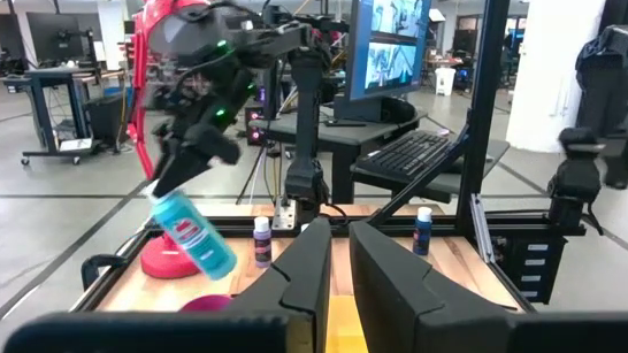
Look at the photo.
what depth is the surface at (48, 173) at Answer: The surface at (48, 173) sits about 277.0 cm away.
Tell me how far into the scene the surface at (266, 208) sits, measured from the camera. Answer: It's roughly 78.5 cm from the lens.
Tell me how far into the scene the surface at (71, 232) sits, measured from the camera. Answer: 209.1 cm from the camera.
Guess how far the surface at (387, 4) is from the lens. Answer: Estimated at 99.7 cm.
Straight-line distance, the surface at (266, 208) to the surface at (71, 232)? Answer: Looks like 185.0 cm.
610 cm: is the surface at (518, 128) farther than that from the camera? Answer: Nope
